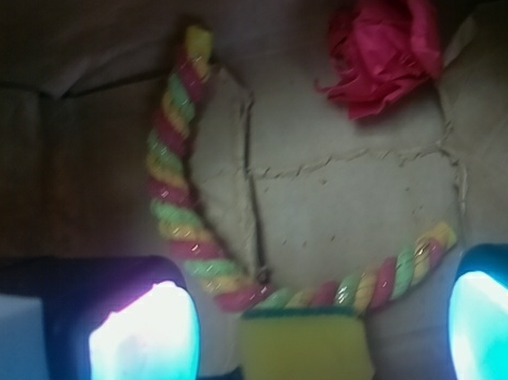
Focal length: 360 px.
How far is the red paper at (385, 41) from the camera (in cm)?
14.4
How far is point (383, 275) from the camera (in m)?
0.17
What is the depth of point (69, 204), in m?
0.19
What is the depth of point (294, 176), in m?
0.18
